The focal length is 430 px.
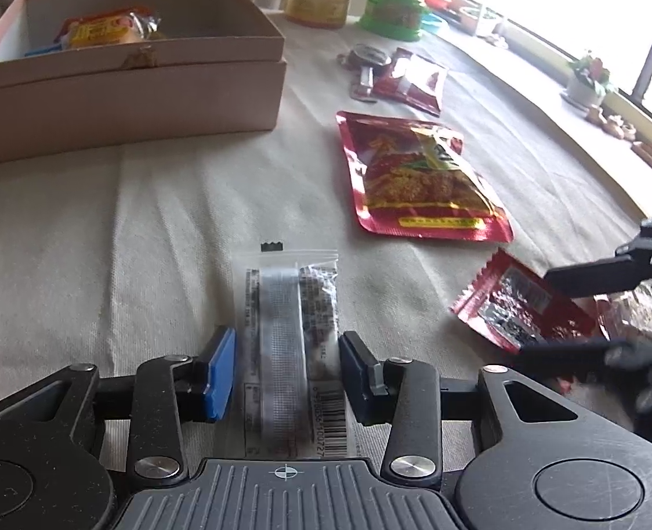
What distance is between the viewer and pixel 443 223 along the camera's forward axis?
0.787ft

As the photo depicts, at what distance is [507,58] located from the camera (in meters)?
2.573

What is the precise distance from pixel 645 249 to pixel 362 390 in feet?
0.567

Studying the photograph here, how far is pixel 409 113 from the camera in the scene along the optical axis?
34.3 cm

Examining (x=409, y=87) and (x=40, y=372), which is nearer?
(x=40, y=372)

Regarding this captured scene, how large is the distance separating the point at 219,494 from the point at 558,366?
0.488 feet

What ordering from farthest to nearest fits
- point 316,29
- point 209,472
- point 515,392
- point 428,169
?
1. point 316,29
2. point 428,169
3. point 515,392
4. point 209,472

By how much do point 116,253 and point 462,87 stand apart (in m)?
0.389

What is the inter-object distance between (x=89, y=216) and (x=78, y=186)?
0.028m

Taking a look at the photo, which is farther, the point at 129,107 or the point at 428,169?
the point at 428,169

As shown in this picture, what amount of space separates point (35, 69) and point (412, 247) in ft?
0.763

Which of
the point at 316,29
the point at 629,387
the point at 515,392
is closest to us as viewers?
the point at 515,392

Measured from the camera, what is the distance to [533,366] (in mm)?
168

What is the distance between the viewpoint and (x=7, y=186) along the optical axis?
0.197 metres

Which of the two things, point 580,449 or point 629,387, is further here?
point 629,387

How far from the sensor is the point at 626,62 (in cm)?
207.8

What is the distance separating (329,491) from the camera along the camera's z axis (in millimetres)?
60

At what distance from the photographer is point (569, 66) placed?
230.4cm

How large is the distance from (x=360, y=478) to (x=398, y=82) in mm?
372

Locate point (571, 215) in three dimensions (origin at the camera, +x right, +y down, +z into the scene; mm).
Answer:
(188, -34, 293)

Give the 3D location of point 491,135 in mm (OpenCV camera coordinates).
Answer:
(149, -111, 354)

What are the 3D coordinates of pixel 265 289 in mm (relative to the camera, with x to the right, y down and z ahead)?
(-23, 9, 163)

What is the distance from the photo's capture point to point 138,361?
15.2 centimetres
